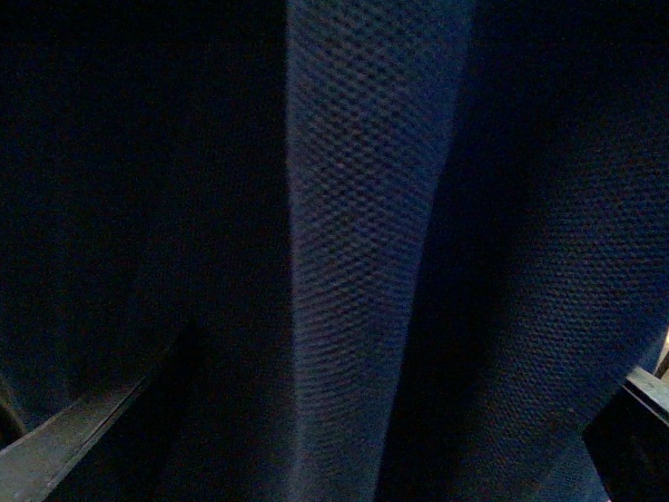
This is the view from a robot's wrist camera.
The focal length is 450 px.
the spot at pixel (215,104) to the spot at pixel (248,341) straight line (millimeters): 47
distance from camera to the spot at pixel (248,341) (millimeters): 91
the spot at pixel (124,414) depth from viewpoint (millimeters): 69
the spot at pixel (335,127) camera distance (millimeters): 54
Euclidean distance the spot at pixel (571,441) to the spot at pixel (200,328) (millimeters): 73
